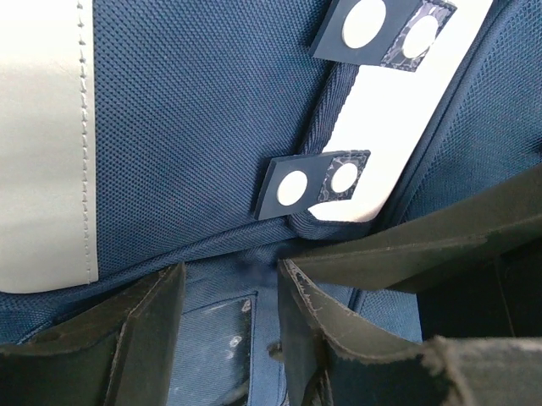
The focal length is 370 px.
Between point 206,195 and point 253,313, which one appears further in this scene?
point 253,313

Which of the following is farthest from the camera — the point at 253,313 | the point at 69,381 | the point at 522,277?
the point at 253,313

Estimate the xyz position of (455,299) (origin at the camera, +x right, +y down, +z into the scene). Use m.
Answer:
(0.084, 0.044, 0.171)

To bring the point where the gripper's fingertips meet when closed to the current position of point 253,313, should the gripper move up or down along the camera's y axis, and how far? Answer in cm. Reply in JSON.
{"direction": "down", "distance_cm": 2.7}

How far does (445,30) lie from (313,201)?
3.04 inches

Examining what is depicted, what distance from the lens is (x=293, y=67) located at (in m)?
0.105

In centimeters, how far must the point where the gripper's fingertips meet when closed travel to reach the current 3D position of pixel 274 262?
2.3

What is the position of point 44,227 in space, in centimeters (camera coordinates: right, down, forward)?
(-5.5, 0.6, 8.4)

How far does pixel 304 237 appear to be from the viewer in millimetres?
160

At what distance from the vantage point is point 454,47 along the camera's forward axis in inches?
5.64

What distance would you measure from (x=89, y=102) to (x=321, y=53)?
2.47 inches

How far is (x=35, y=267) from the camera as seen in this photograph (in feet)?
0.293

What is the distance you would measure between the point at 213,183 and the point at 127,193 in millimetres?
27

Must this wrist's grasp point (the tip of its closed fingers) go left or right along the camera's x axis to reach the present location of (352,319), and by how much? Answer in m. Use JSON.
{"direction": "right", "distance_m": 0.036}

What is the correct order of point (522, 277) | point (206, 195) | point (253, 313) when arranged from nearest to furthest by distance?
1. point (206, 195)
2. point (522, 277)
3. point (253, 313)

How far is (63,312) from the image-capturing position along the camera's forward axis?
0.345ft

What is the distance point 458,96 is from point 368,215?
2.55 inches

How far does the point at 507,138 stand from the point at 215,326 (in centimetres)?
17.7

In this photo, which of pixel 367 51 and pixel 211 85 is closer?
pixel 211 85

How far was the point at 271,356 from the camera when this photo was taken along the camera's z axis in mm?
195

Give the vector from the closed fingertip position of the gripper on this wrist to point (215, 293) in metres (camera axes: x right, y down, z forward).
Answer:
(-0.006, 0.012, 0.000)

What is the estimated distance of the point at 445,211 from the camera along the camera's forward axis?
0.152m

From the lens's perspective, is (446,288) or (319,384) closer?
(319,384)

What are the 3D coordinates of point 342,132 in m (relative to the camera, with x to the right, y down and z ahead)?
(0.026, -0.026, 0.136)

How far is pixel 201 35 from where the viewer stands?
8.3 cm

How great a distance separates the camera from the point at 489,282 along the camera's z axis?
6.17 inches

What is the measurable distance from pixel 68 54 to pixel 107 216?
41mm
